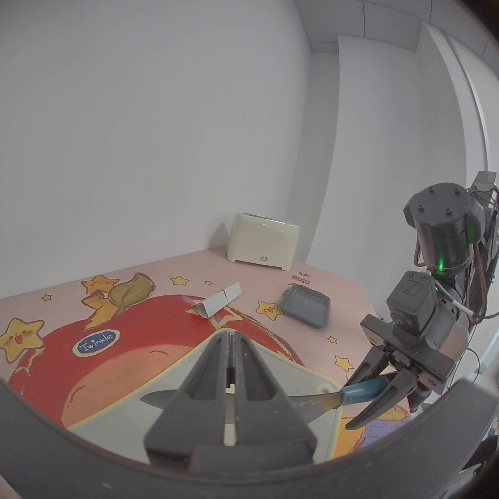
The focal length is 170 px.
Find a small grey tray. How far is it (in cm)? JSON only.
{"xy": [304, 304], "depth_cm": 36.0}
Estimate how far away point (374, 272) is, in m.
1.072
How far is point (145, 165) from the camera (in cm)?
32.6
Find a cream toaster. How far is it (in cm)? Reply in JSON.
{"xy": [258, 239], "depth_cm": 53.5}
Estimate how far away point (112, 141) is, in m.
0.248
